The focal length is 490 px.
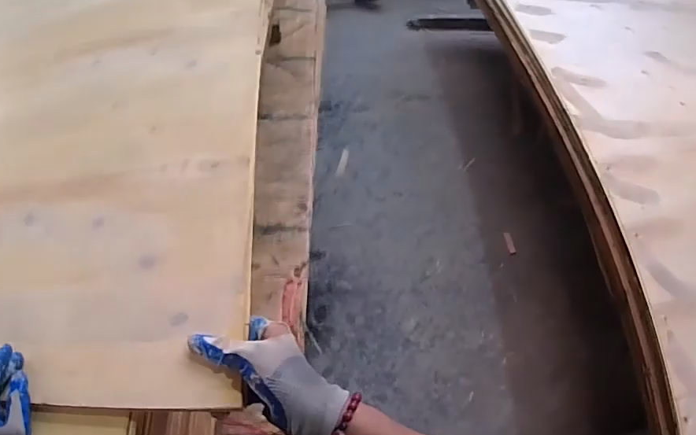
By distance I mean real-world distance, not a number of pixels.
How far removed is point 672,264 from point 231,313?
3.622ft

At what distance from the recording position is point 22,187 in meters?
0.583

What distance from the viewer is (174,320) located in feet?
1.463

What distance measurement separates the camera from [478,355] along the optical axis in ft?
4.799

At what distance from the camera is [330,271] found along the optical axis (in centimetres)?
165.5

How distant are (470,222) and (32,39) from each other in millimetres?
1503

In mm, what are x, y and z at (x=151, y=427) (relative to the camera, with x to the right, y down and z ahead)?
(-221, 243, 485)

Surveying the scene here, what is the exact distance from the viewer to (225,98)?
2.086ft

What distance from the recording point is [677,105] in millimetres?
1341

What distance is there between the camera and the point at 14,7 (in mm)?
1006

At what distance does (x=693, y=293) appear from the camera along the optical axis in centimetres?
100.9

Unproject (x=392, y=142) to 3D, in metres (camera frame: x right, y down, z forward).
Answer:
(0.189, -0.314, 2.024)

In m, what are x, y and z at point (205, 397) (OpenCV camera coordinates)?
(-0.126, 0.163, 0.402)

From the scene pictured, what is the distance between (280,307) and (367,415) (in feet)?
1.599

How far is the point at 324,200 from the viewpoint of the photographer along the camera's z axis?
1.833 metres
